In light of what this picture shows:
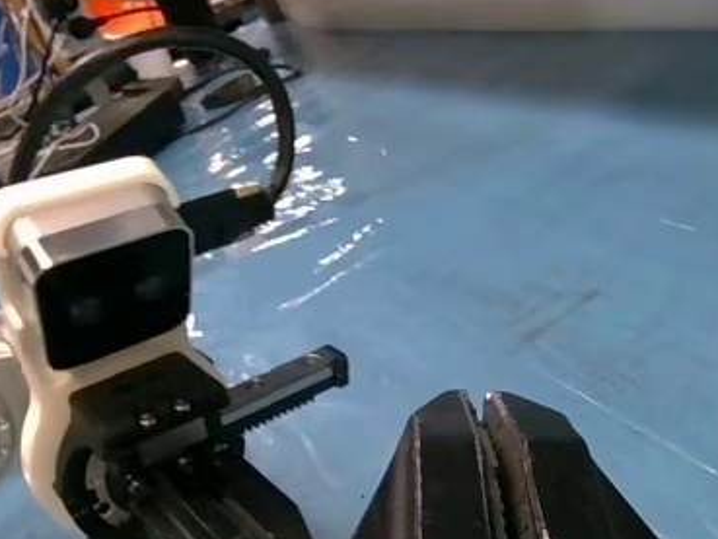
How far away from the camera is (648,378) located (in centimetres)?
30.9

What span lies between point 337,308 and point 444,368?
0.106 metres

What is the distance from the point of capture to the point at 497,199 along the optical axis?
1.631ft

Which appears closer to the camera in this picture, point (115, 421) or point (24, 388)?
point (115, 421)

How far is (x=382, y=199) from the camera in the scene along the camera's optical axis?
55.7cm

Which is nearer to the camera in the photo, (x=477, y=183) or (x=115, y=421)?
(x=115, y=421)

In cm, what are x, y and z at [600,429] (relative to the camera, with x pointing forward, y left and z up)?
(29.4, -9.5, -6.3)

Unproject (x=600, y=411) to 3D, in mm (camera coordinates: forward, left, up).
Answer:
(303, -98, -58)

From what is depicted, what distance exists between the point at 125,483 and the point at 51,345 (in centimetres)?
4.3

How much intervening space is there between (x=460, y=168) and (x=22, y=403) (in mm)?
365

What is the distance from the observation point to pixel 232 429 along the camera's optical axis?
0.221 meters

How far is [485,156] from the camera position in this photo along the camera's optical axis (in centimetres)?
55.7

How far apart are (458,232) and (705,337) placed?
188 millimetres

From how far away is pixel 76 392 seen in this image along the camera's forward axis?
0.702ft

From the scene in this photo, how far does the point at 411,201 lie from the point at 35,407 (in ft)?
1.173

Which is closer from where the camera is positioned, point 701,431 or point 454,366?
point 701,431

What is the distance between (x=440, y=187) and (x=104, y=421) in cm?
37.3

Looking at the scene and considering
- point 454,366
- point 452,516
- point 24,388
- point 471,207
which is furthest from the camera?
point 471,207

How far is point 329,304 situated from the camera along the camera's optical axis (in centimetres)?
45.8

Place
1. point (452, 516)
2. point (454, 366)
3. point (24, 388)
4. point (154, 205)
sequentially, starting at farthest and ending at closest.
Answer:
point (454, 366) > point (24, 388) > point (154, 205) > point (452, 516)

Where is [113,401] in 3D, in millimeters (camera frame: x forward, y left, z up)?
(210, 67, -37)

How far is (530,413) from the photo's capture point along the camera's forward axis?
8.5 centimetres

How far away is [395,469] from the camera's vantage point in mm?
78
